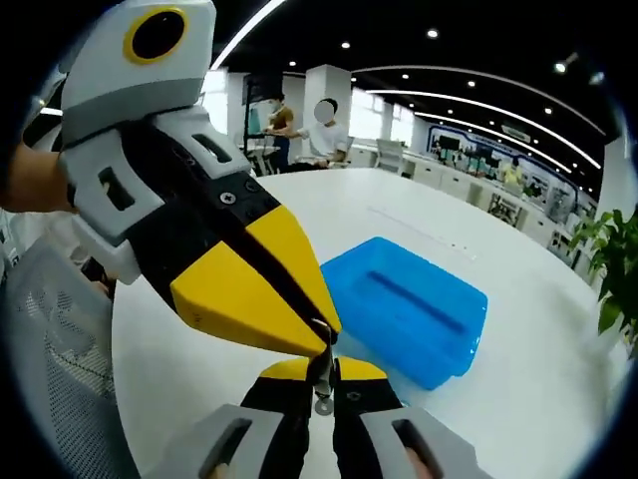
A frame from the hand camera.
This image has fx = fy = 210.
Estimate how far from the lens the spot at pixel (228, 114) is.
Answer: 320cm.
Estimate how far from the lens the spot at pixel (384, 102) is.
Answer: 437cm.
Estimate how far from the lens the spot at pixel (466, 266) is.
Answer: 33cm.
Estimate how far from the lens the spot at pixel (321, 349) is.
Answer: 6cm.
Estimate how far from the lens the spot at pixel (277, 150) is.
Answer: 216cm.
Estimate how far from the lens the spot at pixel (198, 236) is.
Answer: 5cm.
